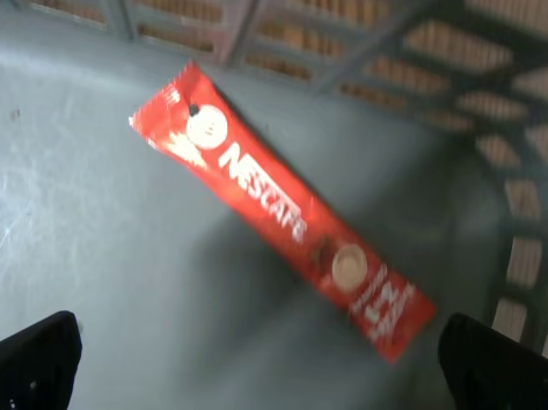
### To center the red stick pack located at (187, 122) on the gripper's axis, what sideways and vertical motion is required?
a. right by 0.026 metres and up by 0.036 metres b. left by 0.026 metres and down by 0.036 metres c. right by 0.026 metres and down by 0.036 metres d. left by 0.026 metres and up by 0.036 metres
d

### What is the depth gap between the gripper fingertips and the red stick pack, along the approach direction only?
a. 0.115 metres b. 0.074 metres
b

